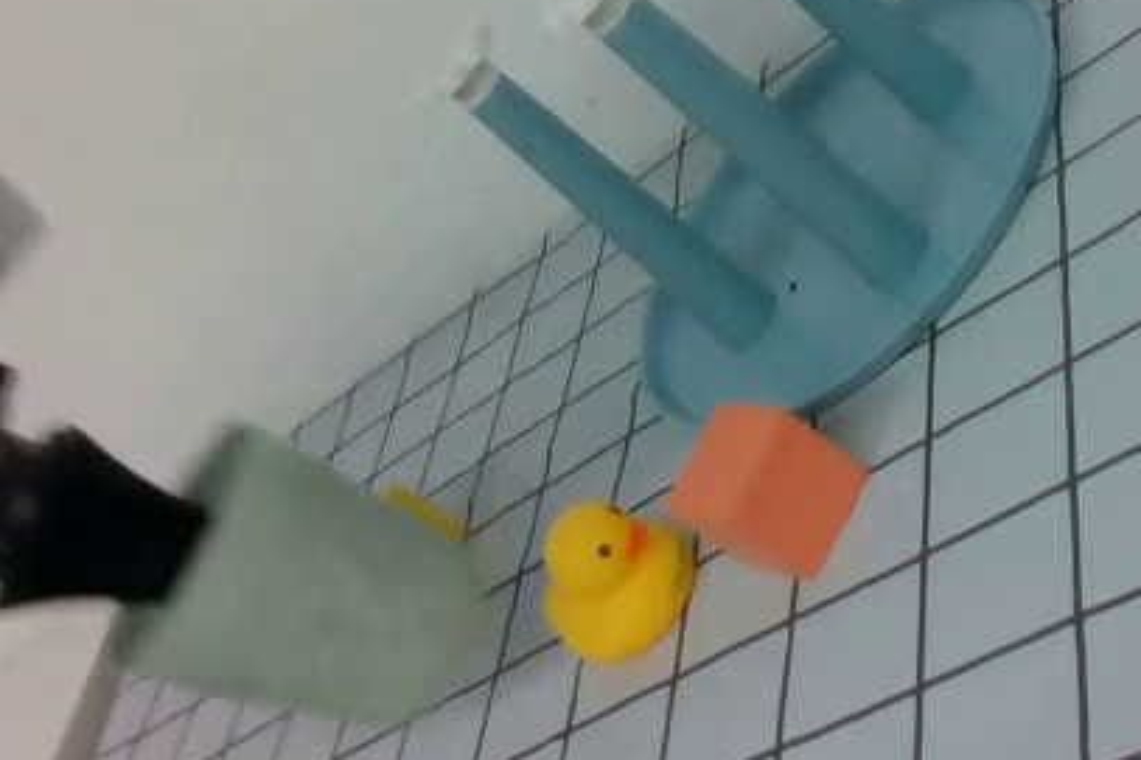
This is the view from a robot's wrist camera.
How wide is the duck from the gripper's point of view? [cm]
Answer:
Best guess: 3.8cm.
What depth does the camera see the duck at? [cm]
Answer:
The duck sits about 44.3cm away.
